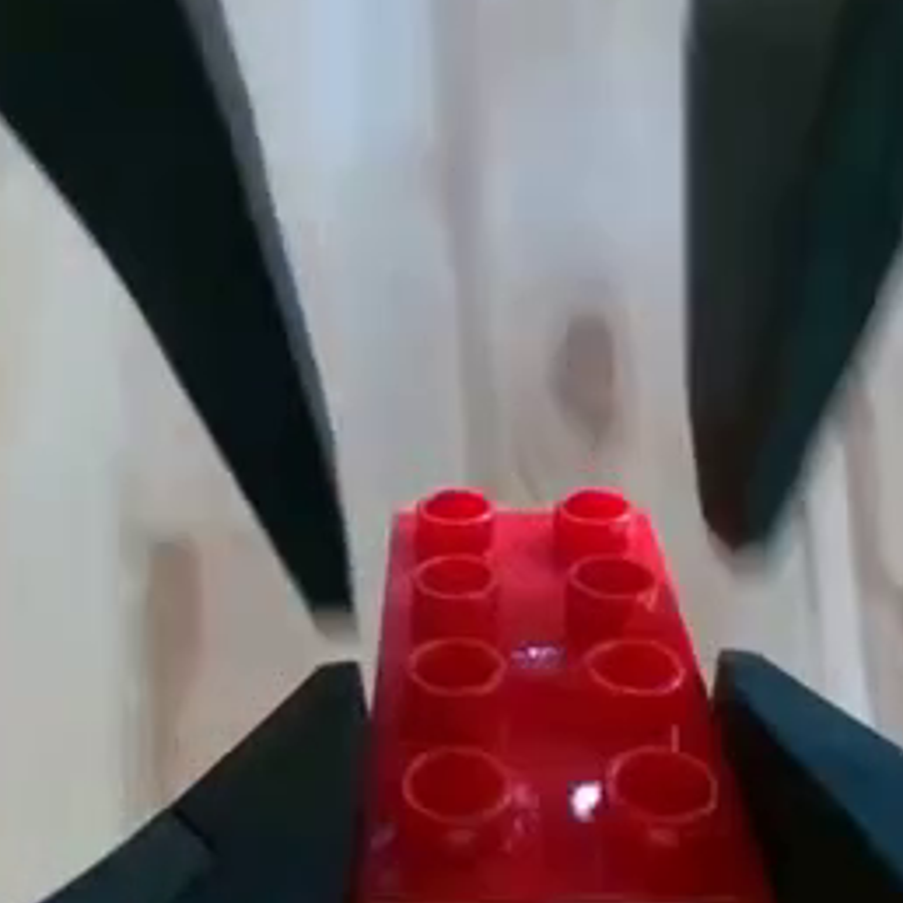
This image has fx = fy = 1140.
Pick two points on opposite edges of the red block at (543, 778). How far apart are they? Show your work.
Real size ≈ 2.7 cm
Opposite edges: (372, 778), (726, 778)
Size in the image = 726 - 372 = 354 px
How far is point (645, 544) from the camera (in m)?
0.12
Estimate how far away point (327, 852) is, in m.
0.08
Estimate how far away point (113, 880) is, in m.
0.07
